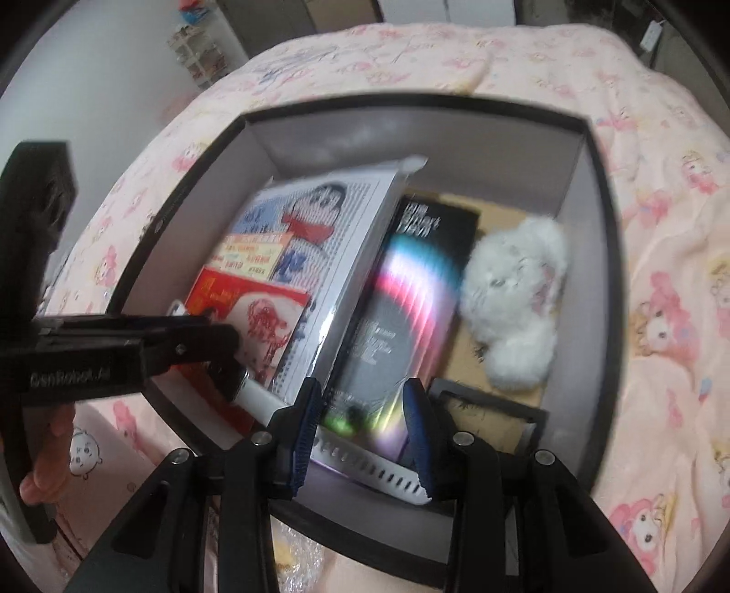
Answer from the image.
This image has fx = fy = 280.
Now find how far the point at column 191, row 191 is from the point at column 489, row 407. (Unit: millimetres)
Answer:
272
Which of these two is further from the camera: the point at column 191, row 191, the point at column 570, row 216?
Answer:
point at column 191, row 191
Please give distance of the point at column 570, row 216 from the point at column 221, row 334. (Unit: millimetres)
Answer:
232
